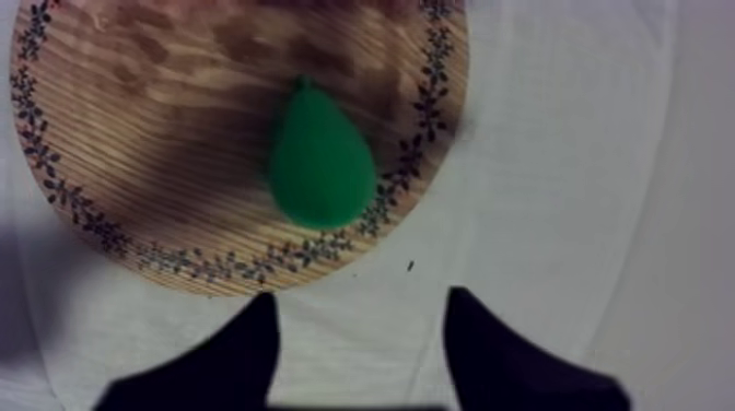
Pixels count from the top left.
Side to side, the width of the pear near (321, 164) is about 0.059 m.
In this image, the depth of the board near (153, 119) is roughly 0.230 m.
